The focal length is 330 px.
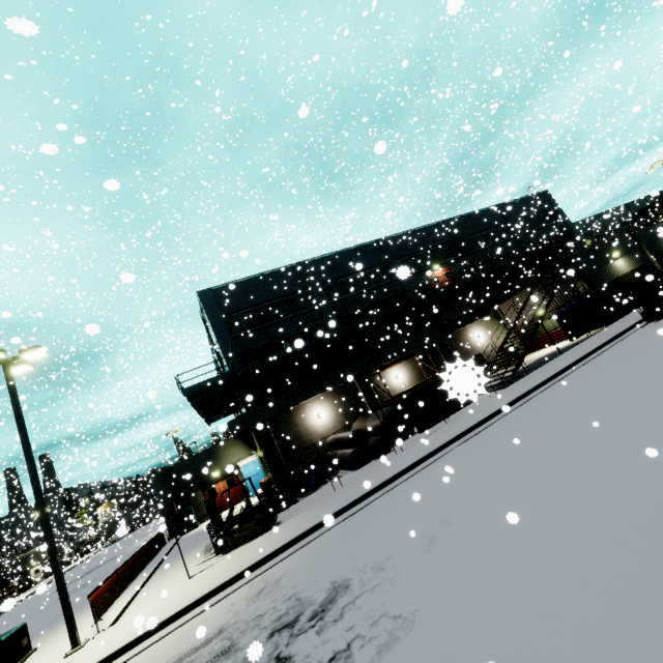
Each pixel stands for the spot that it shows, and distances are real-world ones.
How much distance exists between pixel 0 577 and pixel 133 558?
57.9 metres

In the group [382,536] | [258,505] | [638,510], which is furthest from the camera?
[258,505]

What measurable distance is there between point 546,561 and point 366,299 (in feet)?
78.2

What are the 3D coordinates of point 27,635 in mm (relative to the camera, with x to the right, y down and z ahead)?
(-11343, 11343, 12367)

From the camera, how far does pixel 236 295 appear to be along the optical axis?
24969 mm

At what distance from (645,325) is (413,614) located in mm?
20152

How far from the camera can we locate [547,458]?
7.82 m

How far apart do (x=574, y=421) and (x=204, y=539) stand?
19.3 meters

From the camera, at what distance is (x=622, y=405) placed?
28.6 ft

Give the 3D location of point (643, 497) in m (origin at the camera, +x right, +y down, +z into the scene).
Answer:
(4.66, 2.48, 4.95)

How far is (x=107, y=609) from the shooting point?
42.7ft

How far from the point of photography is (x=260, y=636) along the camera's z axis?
251 inches

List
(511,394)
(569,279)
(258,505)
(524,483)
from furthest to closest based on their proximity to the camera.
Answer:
(569,279) → (511,394) → (258,505) → (524,483)

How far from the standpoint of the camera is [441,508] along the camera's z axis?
26.2 ft

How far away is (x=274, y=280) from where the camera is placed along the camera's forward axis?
2622 cm

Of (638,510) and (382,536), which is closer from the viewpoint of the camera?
(638,510)

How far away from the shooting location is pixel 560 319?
69.4 feet

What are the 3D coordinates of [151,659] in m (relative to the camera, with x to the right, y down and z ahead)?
(-4.17, 7.60, 7.68)

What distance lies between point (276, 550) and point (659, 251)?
117ft

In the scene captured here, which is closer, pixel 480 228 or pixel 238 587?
pixel 238 587

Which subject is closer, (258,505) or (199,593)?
(199,593)

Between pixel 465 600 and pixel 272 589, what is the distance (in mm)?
5437

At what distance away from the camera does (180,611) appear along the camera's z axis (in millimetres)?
9102
